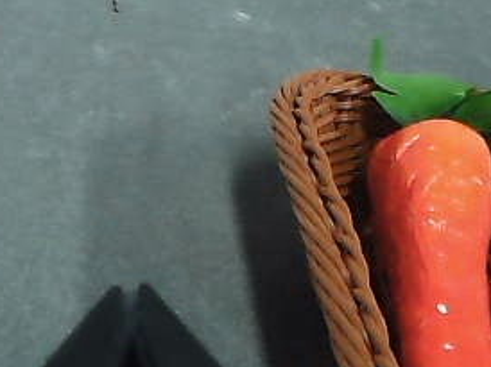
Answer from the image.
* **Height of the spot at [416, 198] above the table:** 6.2 centimeters
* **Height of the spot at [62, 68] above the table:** 0.0 centimeters
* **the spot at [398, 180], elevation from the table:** 6.1 centimeters
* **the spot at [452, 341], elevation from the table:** 4.3 centimeters
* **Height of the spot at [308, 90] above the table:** 6.8 centimeters
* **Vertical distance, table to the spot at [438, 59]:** 0.0 centimeters
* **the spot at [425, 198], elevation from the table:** 6.3 centimeters
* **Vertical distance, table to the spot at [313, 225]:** 6.5 centimeters
